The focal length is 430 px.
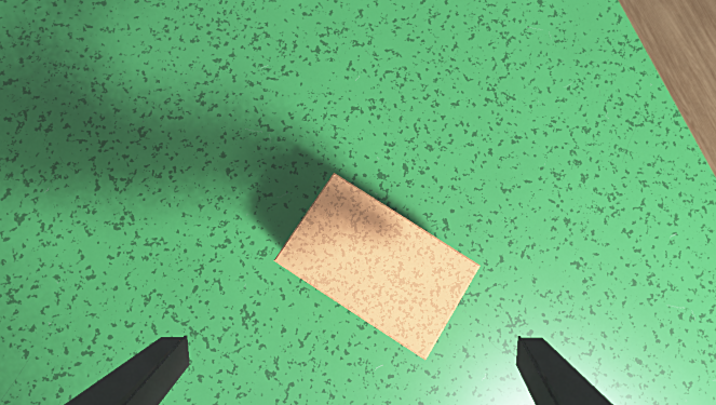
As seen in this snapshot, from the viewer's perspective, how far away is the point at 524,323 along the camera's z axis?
240 mm

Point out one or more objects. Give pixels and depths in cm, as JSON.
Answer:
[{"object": "box", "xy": [378, 265], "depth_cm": 19.8}]

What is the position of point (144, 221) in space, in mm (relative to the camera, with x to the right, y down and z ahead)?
(-121, 11, 259)

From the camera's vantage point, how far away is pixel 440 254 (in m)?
0.20

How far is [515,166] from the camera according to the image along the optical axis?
25.4cm

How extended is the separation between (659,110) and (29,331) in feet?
1.28

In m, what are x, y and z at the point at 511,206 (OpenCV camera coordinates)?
(0.093, 0.002, 0.251)

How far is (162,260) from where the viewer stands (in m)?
0.26

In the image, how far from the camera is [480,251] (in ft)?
0.81

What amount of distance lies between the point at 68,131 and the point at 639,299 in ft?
1.15

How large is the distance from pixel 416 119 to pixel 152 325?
190 millimetres

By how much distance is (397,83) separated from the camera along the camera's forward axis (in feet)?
0.87

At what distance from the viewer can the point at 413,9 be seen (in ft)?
0.90

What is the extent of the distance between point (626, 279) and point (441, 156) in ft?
0.43

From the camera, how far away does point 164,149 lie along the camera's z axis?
0.872ft
